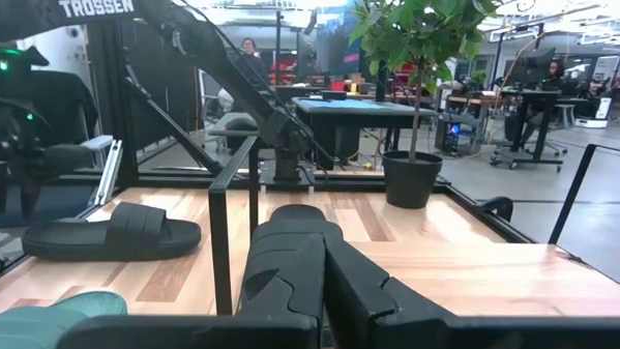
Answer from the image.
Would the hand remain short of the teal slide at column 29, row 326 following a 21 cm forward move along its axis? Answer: No.
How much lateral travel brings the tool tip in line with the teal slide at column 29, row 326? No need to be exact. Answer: Estimate: 21 cm left.
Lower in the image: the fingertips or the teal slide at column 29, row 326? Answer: The teal slide at column 29, row 326 is lower in the image.
